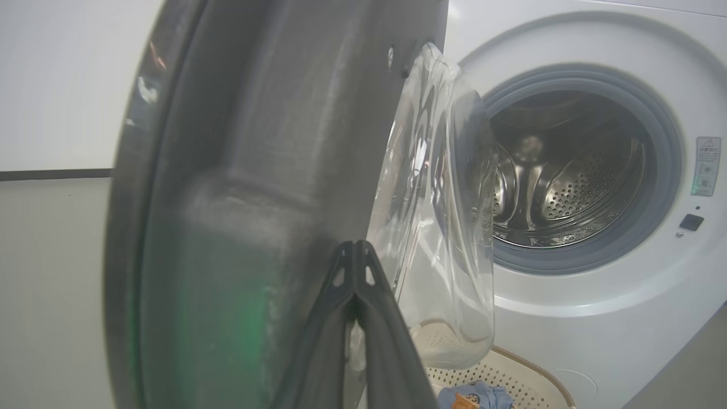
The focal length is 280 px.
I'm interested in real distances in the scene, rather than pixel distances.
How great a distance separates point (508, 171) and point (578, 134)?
17.5 cm

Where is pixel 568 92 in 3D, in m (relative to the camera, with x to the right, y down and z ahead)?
(0.288, -0.182, 0.384)

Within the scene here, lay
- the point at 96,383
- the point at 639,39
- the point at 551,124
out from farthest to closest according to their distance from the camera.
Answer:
the point at 551,124, the point at 96,383, the point at 639,39

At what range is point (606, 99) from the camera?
0.369 metres

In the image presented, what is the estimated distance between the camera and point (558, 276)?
0.485m

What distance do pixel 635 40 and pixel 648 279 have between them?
1.150 feet

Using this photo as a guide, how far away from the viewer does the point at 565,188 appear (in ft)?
2.362

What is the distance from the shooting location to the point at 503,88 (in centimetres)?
41.3

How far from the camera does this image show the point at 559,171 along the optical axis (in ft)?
2.333

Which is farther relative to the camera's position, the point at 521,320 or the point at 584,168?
the point at 584,168

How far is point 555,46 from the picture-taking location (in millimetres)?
367

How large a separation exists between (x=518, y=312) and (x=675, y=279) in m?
0.232

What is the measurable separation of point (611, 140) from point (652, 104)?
1.183ft

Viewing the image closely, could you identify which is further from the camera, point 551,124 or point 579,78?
point 551,124

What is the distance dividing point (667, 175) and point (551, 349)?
13.78 inches

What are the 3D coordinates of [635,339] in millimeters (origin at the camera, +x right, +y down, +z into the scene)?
(456, 199, 450)

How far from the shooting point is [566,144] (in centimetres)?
68.0

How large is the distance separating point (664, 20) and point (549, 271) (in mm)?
379

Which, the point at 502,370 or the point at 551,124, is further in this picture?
the point at 551,124

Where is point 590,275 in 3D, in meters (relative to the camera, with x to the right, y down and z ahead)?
(0.381, 0.093, 0.461)

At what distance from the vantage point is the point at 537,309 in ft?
1.675

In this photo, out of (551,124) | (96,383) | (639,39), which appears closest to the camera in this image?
(639,39)

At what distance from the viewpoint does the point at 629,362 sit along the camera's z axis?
468mm
